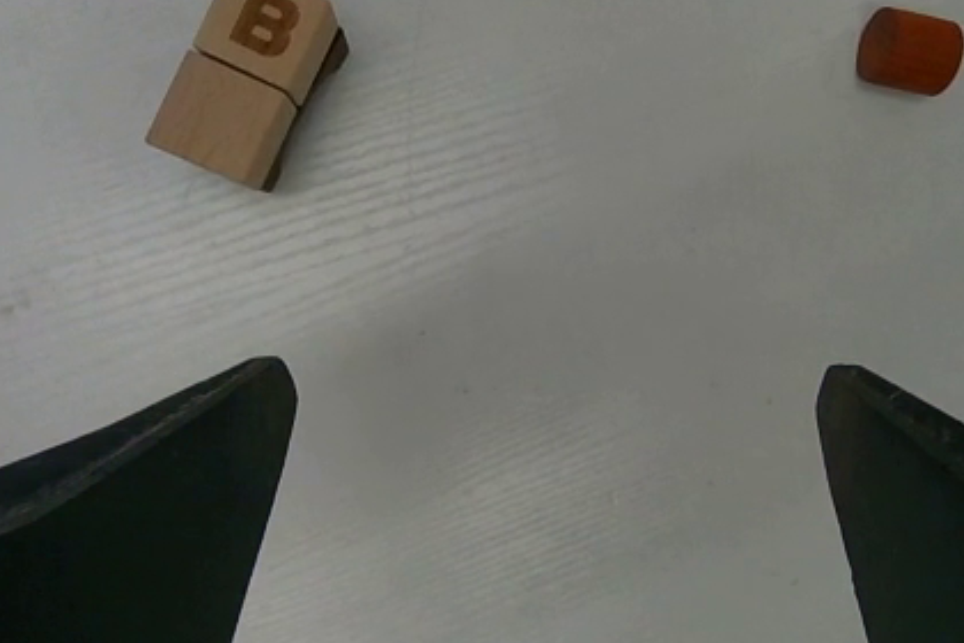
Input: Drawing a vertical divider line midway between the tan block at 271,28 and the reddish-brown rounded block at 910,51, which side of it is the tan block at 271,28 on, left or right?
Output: left
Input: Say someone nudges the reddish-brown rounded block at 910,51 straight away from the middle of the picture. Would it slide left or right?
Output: right
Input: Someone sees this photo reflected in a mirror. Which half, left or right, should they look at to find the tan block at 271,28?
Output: right
